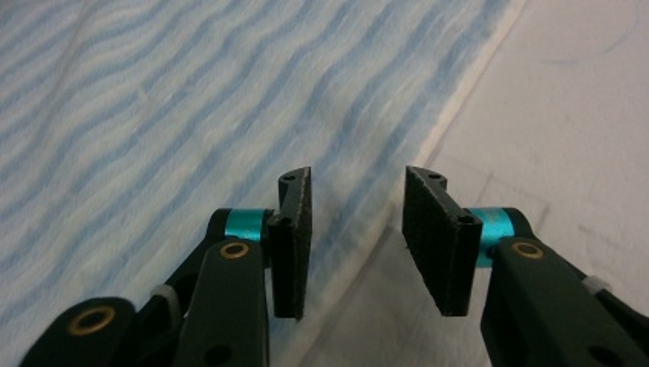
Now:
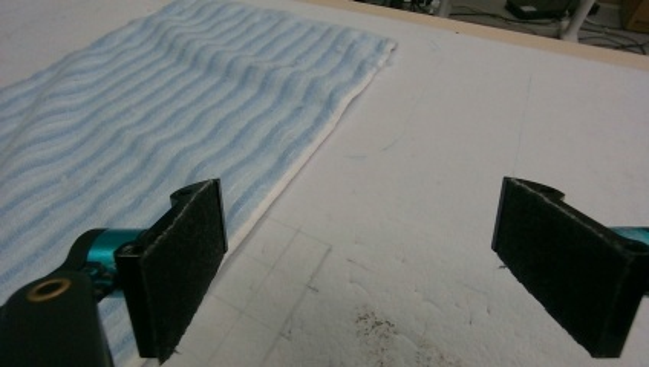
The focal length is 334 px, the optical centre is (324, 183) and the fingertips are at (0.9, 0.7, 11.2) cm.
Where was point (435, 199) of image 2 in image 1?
out of view
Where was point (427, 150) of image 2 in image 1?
out of view
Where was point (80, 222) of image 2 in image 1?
[175, 151]
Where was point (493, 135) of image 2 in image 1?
out of view
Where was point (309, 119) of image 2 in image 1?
[476, 2]
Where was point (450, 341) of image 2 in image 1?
out of view
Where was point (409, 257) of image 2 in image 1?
out of view
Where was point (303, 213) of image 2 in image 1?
[492, 149]
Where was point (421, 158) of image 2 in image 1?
out of view
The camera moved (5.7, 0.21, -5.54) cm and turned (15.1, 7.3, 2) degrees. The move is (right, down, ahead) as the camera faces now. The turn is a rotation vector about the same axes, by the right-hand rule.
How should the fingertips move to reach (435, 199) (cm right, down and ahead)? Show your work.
Match in image 1: out of view, so can't triangulate
Estimated depth ~ 18.6 cm
Right of the camera = (x - centre x) * depth / focal length = (435 - 324) * 18.6 / 334 = 6.2 cm
Down from the camera = (y - centre y) * depth / focal length = (199 - 183) * 18.6 / 334 = 0.9 cm
From the fingertips = (right, down, depth) - fingertips = (6.2, 0.9, 18.6) - (0.9, 0.7, 11.2) = (5.3, 0.2, 7.4) cm
Between the fingers? no
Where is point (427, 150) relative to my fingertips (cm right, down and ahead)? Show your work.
Match in image 1: out of view, so can't triangulate
Estimated depth ~ 21.1 cm
Right of the camera = (x - centre x) * depth / focal length = (427 - 324) * 21.1 / 334 = 6.5 cm
Down from the camera = (y - centre y) * depth / focal length = (150 - 183) * 21.1 / 334 = -2.1 cm
From the fingertips = (right, down, depth) - fingertips = (6.5, -2.1, 21.1) - (0.9, 0.7, 11.2) = (5.6, -2.8, 9.9) cm
Between the fingers? no
